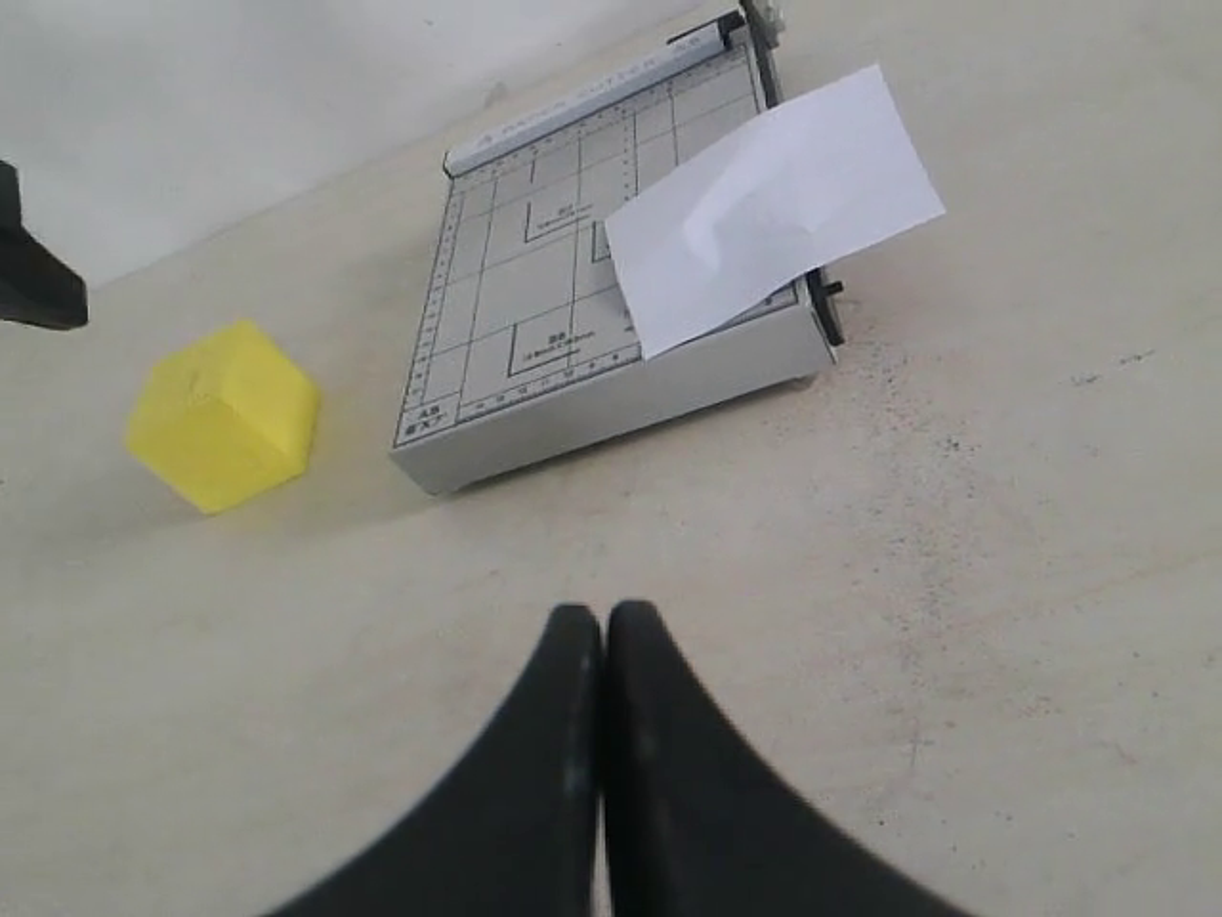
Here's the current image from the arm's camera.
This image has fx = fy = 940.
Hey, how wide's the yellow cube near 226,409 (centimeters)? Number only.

8.3

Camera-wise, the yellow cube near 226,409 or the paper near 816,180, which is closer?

paper

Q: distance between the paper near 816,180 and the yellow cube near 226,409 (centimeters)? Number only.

28.1

